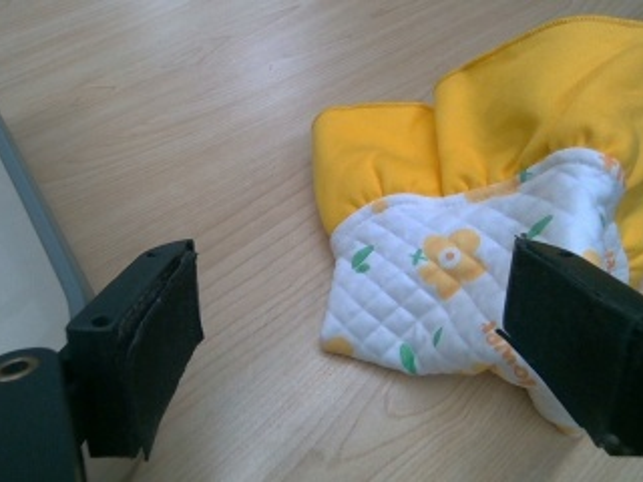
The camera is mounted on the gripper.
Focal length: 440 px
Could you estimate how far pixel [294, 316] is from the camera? About 211 mm
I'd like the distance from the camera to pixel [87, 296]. About 120 mm
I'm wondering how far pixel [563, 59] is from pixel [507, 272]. About 98 mm
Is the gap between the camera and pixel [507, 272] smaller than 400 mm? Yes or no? Yes
